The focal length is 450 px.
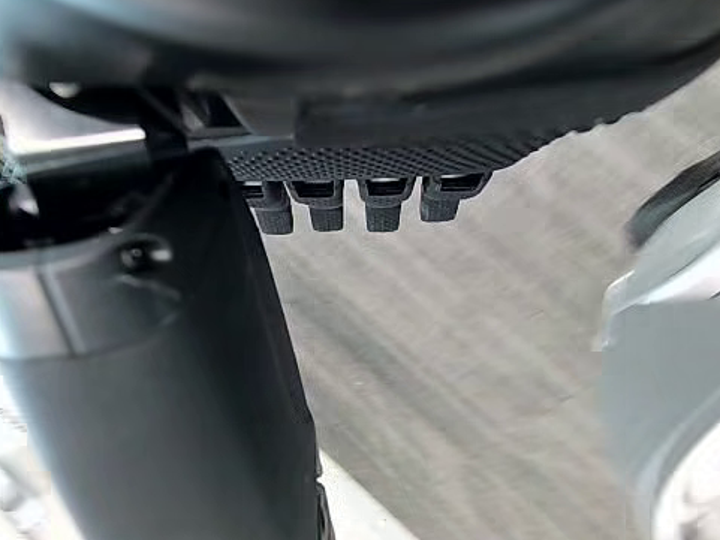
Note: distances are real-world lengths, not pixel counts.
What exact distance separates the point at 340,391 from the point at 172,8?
37.19 inches

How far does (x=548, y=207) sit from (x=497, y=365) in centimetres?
26.8

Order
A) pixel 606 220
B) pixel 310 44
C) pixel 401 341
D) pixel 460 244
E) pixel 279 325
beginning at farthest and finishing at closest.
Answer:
1. pixel 401 341
2. pixel 460 244
3. pixel 606 220
4. pixel 279 325
5. pixel 310 44

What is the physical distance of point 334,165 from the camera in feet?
0.26

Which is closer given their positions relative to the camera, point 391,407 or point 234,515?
point 234,515

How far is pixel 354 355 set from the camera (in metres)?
0.90

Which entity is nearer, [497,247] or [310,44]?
[310,44]

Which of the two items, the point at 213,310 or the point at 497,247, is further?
the point at 497,247

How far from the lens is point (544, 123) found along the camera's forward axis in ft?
0.21

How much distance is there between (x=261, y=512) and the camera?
0.201ft

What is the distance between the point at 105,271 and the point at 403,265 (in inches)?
29.34

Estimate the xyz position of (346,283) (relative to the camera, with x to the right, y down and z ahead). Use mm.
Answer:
(-24, 26, 849)

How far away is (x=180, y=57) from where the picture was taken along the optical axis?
0.05m

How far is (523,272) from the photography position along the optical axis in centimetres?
68.8

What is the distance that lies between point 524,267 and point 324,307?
38.1 cm

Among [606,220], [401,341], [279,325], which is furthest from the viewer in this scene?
[401,341]

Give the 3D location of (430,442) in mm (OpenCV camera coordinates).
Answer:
(137, 334, 870)

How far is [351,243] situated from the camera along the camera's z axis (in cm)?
81.5

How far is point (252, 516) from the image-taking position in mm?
60

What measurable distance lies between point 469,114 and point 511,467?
86.4cm

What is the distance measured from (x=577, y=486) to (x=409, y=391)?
0.32 meters

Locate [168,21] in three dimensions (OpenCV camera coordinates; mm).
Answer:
(-17, -22, 43)

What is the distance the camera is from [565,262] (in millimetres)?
656
